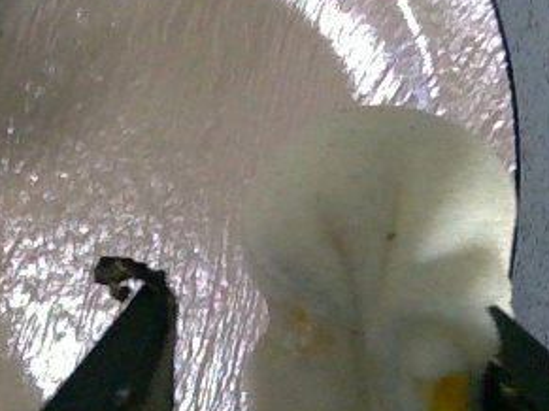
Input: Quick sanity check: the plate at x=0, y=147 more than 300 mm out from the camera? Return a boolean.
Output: False
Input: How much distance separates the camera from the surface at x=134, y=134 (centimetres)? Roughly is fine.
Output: Depth: 17 cm.
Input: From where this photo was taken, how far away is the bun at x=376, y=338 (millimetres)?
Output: The depth is 90 mm.
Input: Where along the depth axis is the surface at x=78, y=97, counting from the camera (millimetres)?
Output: Estimated at 158 mm.
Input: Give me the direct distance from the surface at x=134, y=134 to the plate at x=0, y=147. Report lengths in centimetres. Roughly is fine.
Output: Around 3 cm.
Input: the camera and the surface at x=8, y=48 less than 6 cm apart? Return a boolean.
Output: False
